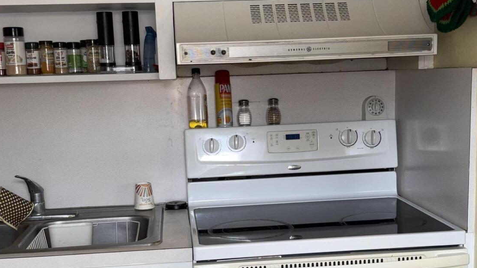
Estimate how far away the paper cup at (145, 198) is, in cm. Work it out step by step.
Edges: (144, 182), (144, 210)
Real size ≈ 9.8 cm
Size in pixels = 210 - 182 = 28 px
Focal length ≈ 650 px
Depth = focal length * real size / size in pixels = 650 * 9.8 / 28 = 227.5 cm
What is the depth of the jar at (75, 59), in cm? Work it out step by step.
Edges: (73, 41), (75, 73)
Real size ≈ 10.3 cm
Size in pixels = sqrt((75 - 73)^2 + (73 - 41)^2) = 32 px
Depth = focal length * real size / size in pixels = 650 * 10.3 / 32 = 209.2 cm
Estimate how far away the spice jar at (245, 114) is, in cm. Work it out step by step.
Edges: (243, 99), (244, 126)
Real size ≈ 9.8 cm
Size in pixels = sqrt((244 - 243)^2 + (126 - 99)^2) = 27 px
Depth = focal length * real size / size in pixels = 650 * 9.8 / 27 = 235.9 cm
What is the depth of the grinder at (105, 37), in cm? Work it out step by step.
Edges: (103, 11), (107, 70)
Real size ≈ 19.1 cm
Size in pixels = sqrt((107 - 103)^2 + (70 - 11)^2) = 59 px
Depth = focal length * real size / size in pixels = 650 * 19.1 / 59 = 210.4 cm
